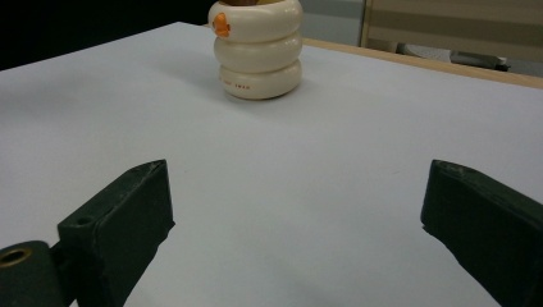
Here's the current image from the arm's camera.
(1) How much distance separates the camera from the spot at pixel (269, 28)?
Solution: about 0.275m
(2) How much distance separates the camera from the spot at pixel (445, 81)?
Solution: about 0.339m
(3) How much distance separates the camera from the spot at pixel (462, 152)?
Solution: about 0.232m
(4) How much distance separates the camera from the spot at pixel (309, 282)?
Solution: about 0.155m
